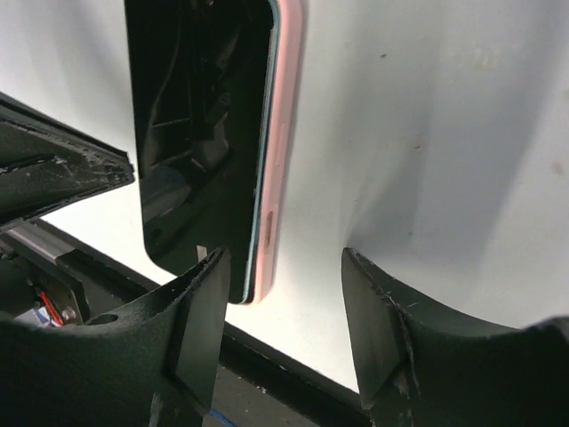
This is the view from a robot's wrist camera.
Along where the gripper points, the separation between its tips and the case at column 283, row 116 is 3.7 cm.
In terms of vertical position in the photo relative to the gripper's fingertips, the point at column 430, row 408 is further down.
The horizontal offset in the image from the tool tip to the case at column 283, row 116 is 0.1 cm to the left.
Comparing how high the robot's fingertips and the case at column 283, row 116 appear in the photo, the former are lower.
